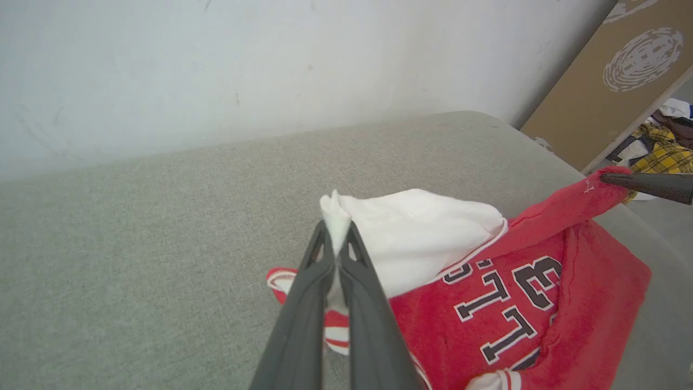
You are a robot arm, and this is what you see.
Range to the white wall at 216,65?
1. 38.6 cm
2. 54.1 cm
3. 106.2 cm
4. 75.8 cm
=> 1
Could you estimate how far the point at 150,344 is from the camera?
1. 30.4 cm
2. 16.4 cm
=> 2
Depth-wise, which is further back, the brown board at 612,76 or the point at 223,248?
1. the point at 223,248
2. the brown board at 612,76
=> 2
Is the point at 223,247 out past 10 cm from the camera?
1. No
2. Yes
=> 2
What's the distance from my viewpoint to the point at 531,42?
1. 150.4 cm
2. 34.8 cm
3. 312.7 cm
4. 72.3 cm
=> 4
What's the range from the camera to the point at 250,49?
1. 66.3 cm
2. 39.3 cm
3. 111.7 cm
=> 2
